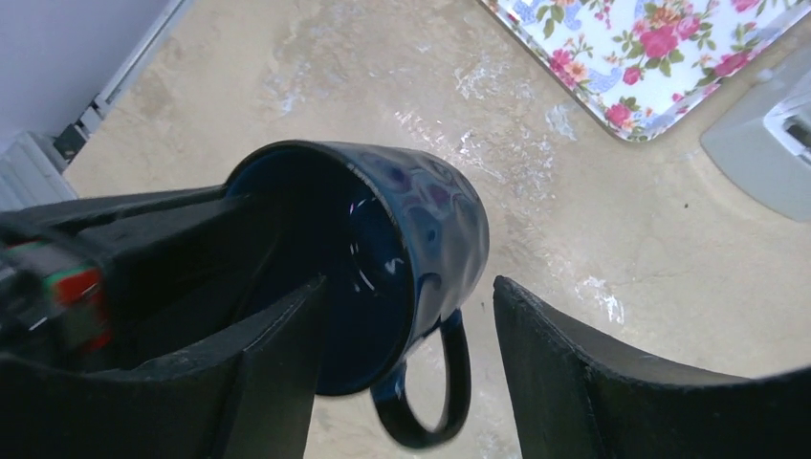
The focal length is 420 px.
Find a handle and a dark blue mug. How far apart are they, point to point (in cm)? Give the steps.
Handle: pixel (406, 429), depth ≈ 14.1 cm
Dark blue mug: pixel (395, 195), depth ≈ 12.4 cm
Gap across the image ≈ 7.8 cm
Depth gap = 14.1 − 12.4 = 1.7 cm
Total distance = √(gap across the image² + depth gap²) = √(7.8² + 1.7²) = 8.0 cm
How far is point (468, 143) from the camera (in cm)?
36.1
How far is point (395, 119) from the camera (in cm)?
37.6
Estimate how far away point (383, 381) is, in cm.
13.7
